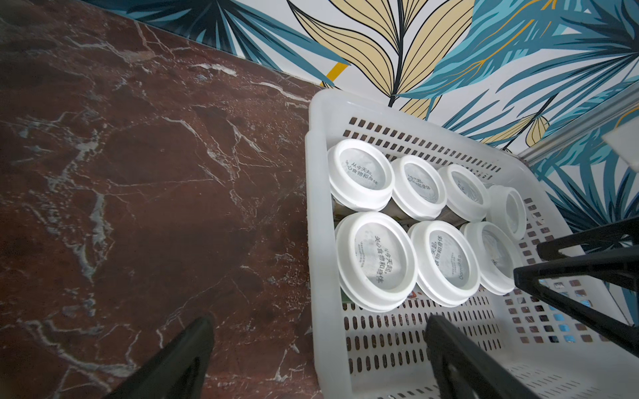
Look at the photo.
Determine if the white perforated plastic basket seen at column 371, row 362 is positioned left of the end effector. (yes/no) no
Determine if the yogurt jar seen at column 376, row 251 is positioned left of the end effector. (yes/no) no
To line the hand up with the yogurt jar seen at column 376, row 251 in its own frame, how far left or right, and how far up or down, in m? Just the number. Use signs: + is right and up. (0.046, -0.029)
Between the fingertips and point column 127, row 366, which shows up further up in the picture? the fingertips
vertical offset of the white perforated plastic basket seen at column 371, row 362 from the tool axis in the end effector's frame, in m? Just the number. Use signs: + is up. -0.133
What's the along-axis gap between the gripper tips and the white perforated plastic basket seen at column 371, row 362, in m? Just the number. 0.059
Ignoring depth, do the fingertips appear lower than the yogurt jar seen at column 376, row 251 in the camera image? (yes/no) yes
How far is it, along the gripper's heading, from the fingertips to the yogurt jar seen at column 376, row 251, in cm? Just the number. 8.1
